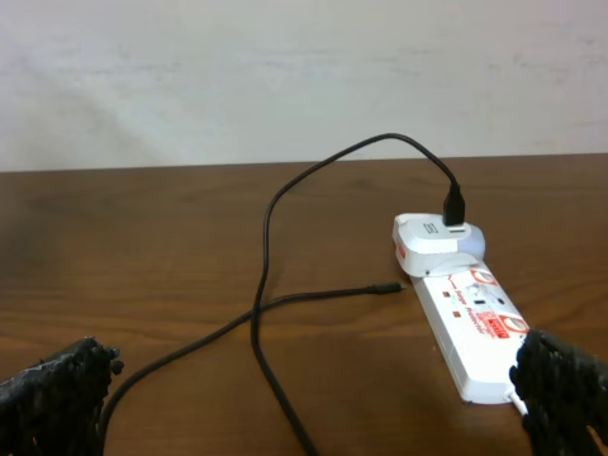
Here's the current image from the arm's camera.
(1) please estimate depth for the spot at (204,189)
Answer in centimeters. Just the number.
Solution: 54.0
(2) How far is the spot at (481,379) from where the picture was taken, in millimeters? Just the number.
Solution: 257
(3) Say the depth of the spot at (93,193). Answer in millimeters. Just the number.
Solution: 541
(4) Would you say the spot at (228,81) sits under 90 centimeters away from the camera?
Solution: yes
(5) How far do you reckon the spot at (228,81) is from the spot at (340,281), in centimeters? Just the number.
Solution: 32.8
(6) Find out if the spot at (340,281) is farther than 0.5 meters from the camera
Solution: no
